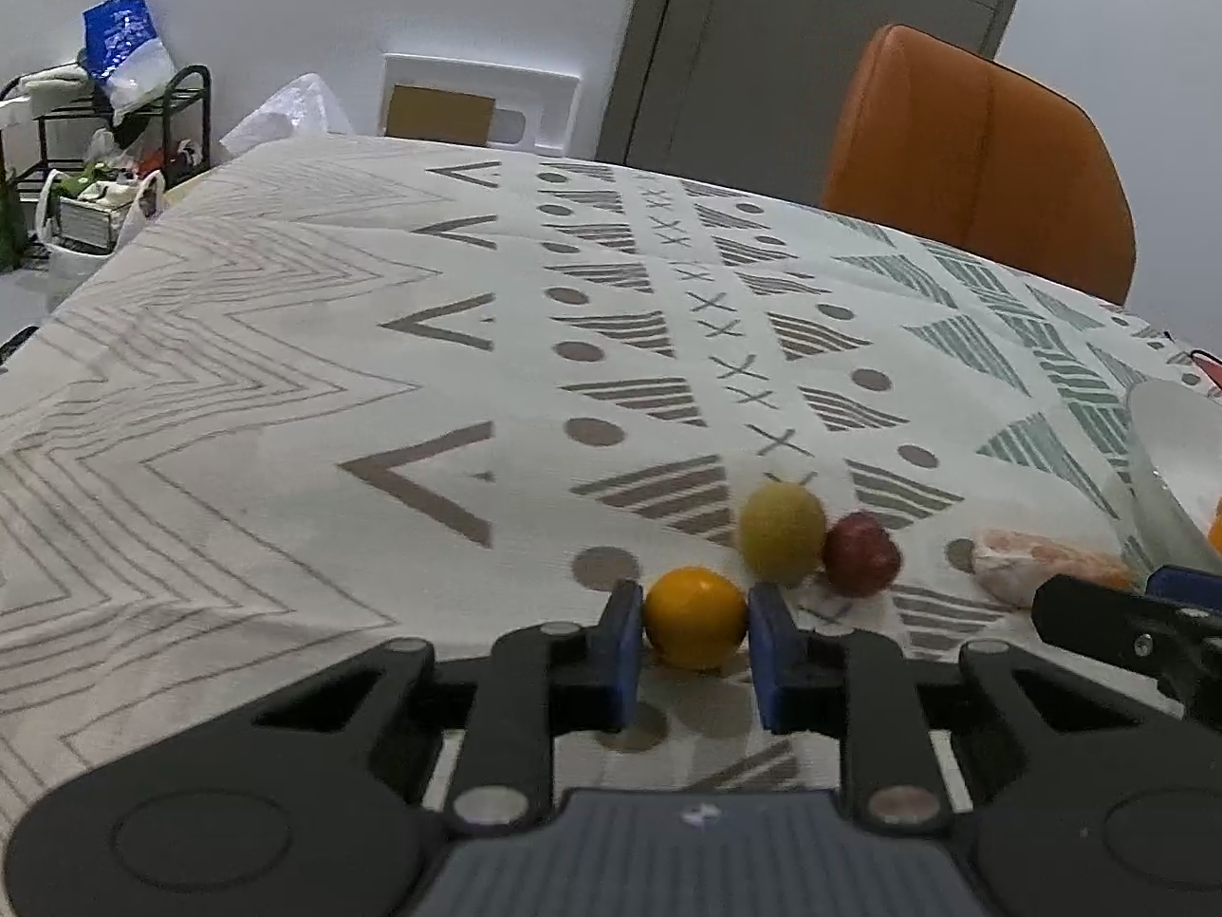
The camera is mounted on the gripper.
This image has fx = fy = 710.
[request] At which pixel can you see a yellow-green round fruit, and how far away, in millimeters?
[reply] (781, 532), 191 millimeters
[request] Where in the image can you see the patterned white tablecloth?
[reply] (328, 387)
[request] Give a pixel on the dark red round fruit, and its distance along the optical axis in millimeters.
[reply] (860, 553), 193 millimeters
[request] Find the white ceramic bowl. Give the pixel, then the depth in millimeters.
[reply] (1173, 444), 312 millimeters
